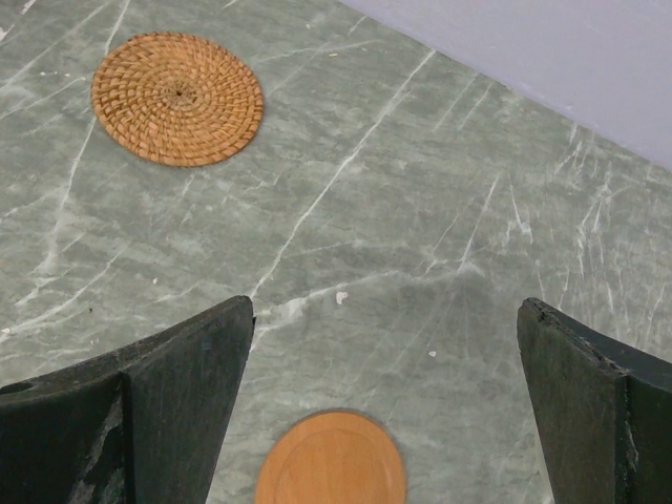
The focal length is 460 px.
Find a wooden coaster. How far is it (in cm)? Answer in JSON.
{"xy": [333, 464], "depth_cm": 27.4}
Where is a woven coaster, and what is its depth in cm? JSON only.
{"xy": [175, 91], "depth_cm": 31.4}
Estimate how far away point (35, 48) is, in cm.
29.3
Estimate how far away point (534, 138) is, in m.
0.430
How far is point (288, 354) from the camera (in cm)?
28.8
